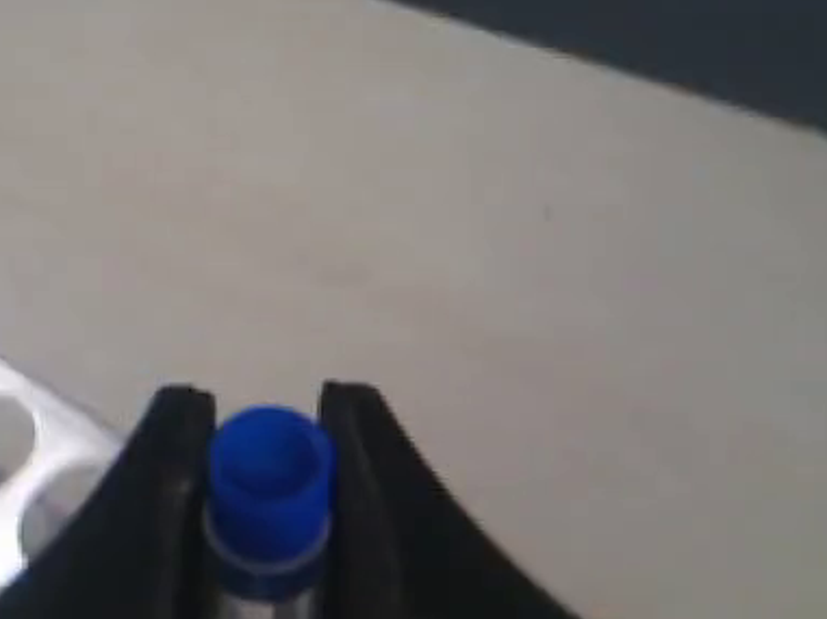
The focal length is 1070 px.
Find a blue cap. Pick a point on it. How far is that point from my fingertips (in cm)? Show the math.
Where the fingertips would meet: pixel (268, 463), depth ≈ 12.0 cm
Blue cap: pixel (268, 459), depth ≈ 9.8 cm
Forward = object depth − fingertip depth = 9.8 − 12.0 = -2.2 cm
Right of the fingertips ≈ 0.0 cm
Down from the fingertips ≈ -0.6 cm
Distance = √(forward² + right² + down²) = √((-2.2)² + 0.0² + (-0.6)²) = 2.3 cm
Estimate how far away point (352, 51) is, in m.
0.470
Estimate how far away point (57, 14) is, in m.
0.500
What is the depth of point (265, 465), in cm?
9.8
